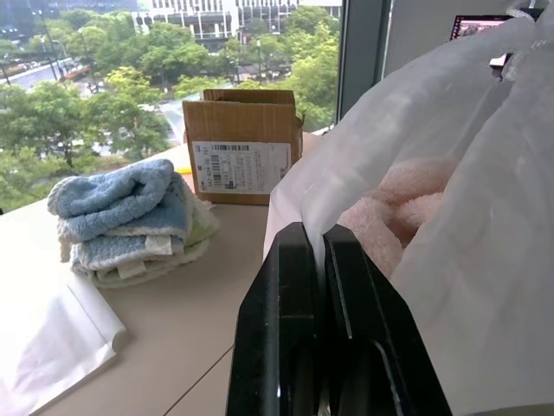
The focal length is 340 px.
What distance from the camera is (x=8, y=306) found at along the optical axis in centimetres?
37.2

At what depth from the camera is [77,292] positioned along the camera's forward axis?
38.3cm

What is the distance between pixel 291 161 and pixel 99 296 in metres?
0.307

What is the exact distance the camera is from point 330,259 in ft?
0.235

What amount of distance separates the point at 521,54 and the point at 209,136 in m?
0.412

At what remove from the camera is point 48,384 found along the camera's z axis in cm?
30.3

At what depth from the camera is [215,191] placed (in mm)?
538

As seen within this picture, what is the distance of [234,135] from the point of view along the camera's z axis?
0.491 metres

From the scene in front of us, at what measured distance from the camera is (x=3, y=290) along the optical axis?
39.1 cm

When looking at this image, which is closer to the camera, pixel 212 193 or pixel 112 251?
pixel 112 251

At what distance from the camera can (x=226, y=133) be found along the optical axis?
19.24 inches

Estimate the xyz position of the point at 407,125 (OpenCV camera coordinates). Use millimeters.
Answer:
(37, -25, 98)

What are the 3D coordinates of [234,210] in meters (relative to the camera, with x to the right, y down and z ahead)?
(-0.070, -0.001, 0.546)

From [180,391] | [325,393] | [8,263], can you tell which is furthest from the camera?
[8,263]

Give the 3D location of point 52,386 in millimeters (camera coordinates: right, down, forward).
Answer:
(-201, 157, 301)

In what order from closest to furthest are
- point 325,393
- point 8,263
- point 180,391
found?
point 325,393, point 180,391, point 8,263

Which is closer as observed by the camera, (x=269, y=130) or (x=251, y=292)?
(x=251, y=292)

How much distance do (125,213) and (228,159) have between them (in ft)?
0.568

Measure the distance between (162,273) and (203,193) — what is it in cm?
15.6

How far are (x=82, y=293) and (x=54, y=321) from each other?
3.9 centimetres

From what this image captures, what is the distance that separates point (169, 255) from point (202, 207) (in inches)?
4.11

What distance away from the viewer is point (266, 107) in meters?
0.469

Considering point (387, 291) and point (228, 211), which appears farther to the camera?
point (228, 211)
